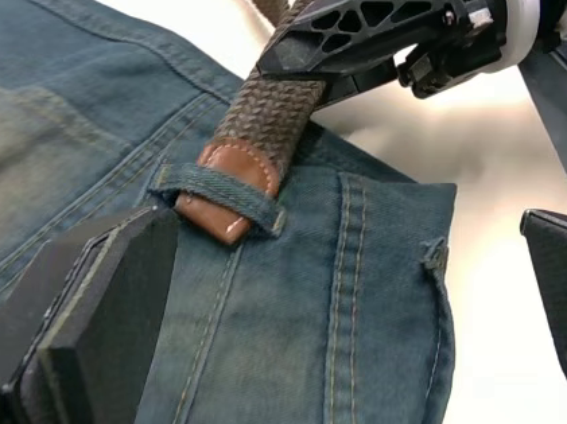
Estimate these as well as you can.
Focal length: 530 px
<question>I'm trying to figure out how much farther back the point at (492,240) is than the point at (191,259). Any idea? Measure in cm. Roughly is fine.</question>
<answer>around 4 centimeters</answer>
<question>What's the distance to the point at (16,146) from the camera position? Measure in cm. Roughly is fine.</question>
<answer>around 22 centimeters</answer>
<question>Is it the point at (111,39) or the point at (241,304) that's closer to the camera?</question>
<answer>the point at (241,304)</answer>
